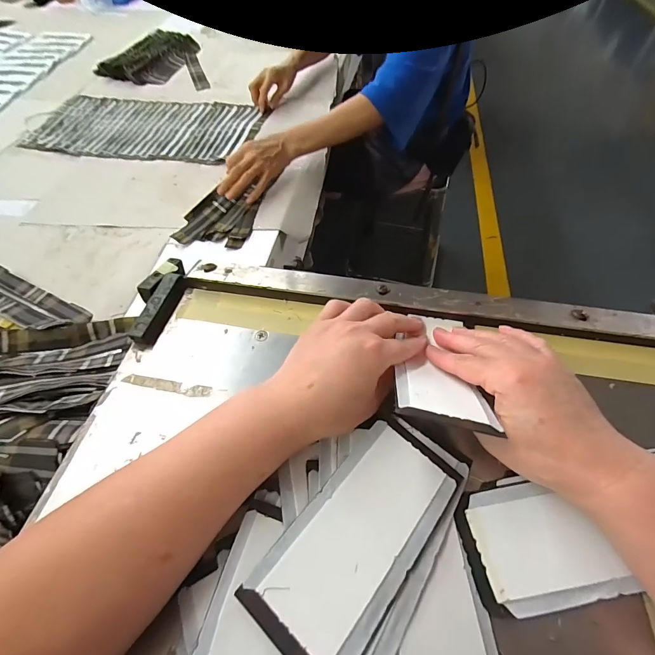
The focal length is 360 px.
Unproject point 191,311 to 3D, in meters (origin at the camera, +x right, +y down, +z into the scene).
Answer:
(-0.138, -0.016, 0.365)

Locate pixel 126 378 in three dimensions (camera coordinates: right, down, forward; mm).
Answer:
(-178, 45, 319)

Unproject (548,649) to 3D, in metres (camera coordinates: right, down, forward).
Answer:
(0.128, 0.187, 0.209)

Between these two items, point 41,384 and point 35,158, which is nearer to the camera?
point 41,384

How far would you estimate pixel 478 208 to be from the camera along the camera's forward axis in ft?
5.857

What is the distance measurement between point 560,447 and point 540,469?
0.064 ft

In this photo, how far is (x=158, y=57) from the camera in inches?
42.24

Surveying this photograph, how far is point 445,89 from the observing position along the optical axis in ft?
2.857

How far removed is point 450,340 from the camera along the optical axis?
31.2 centimetres

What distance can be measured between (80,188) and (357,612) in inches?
33.98

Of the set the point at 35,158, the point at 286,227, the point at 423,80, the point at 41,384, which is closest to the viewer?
the point at 41,384

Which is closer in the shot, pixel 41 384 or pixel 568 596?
pixel 568 596

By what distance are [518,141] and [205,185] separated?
2.305 meters

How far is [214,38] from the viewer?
47.81 inches

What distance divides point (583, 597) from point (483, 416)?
0.389 feet

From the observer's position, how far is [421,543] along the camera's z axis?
226 millimetres

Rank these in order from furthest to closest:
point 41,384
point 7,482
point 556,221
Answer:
point 556,221 → point 41,384 → point 7,482

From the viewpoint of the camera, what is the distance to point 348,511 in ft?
0.758

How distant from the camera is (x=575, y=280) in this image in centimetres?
177.2

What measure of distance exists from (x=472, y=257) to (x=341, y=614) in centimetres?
161.7

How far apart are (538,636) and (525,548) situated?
45 mm

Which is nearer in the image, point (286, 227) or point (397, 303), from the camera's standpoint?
point (397, 303)

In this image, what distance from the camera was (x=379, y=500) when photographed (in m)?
0.238
